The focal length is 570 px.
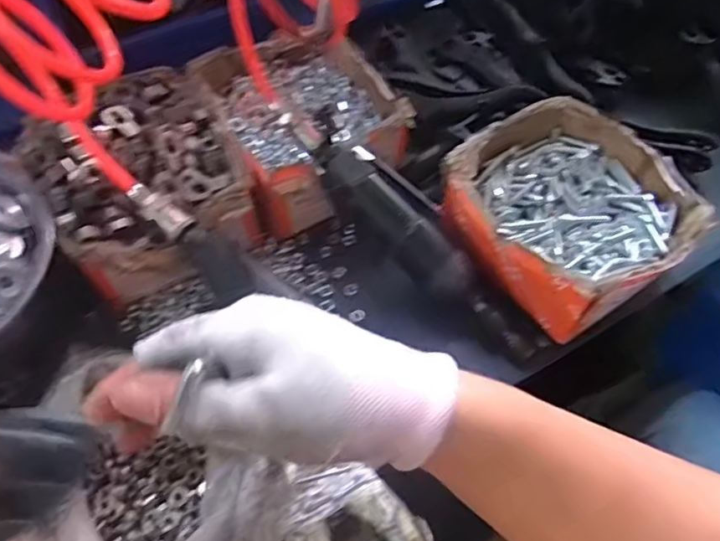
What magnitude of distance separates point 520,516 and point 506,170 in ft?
0.97

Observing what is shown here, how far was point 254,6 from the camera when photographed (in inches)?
17.86

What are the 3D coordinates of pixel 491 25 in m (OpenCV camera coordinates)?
(0.143, -0.261, 0.649)

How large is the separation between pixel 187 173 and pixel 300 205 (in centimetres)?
8.8

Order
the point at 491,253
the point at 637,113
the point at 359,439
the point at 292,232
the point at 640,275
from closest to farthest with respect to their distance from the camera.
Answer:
the point at 359,439 < the point at 640,275 < the point at 491,253 < the point at 292,232 < the point at 637,113

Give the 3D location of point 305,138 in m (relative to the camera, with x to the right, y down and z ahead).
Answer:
(-0.041, -0.098, 0.451)

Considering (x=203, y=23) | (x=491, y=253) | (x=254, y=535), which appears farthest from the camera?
(x=203, y=23)

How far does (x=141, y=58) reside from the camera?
0.54 meters

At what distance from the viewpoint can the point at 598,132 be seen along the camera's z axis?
0.47 metres

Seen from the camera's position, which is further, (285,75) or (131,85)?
(285,75)

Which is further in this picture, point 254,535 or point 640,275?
point 640,275

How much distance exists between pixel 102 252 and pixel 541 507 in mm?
320

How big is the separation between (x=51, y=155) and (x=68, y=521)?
10.32 inches

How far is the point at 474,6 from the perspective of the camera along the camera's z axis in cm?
67.1

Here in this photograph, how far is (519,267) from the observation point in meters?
0.41

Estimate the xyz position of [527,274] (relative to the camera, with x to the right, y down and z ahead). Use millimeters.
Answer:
(122, 4, 413)

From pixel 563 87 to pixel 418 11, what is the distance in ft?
0.65

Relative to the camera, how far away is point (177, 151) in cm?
45.2

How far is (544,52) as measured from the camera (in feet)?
1.96

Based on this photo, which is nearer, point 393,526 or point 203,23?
point 393,526

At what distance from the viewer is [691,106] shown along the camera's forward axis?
23.40 inches

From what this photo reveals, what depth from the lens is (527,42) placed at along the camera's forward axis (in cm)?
60.9

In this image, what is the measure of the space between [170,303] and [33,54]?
184 mm
